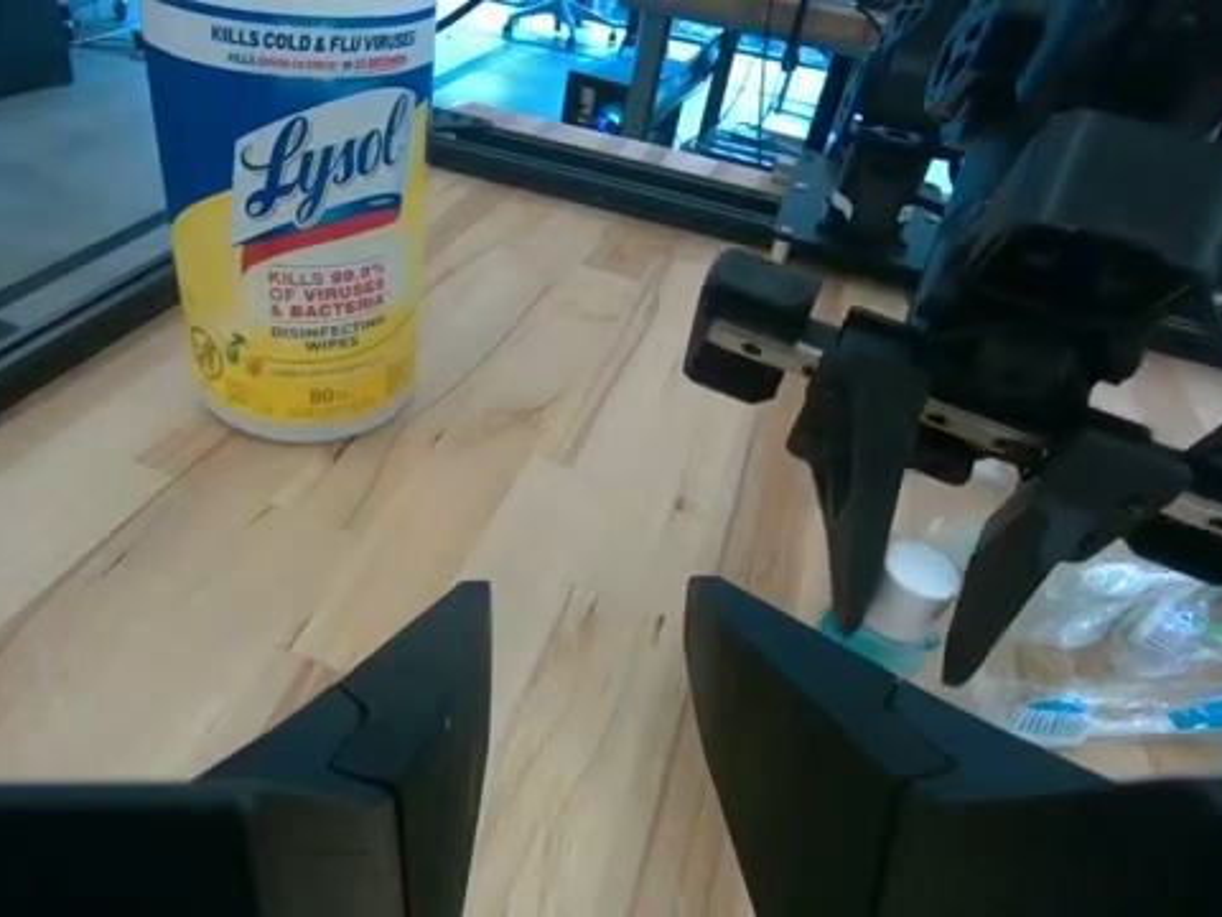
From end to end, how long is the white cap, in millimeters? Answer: Approximately 28mm.
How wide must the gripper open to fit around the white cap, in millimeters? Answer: 18mm
